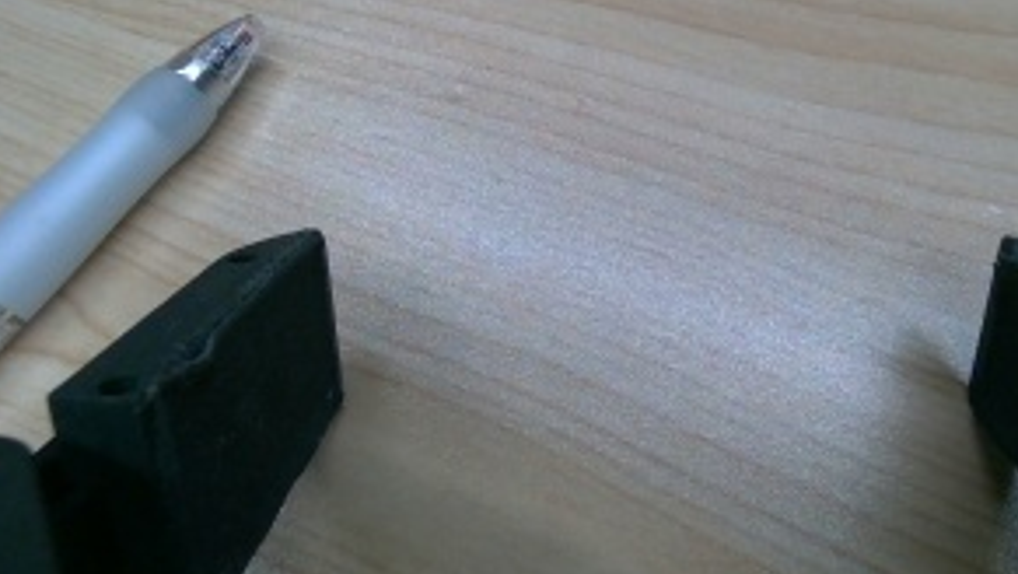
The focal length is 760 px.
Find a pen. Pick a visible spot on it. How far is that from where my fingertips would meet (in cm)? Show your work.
Where the fingertips would meet: at (650, 292), depth ≈ 11.2 cm
Pen: at (64, 229), depth ≈ 10.2 cm
Ahead = object depth - fingertip depth = 10.2 - 11.2 = -1.0 cm
Right of the fingertips ≈ -8.0 cm
Down from the fingertips ≈ -0.9 cm
Distance = √(ahead² + right² + down²) = √((-1.0)² + (-8.0)² + (-0.9)²) = 8.1 cm
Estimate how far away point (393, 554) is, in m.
0.091
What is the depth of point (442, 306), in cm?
10.5
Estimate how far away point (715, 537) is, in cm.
9.2
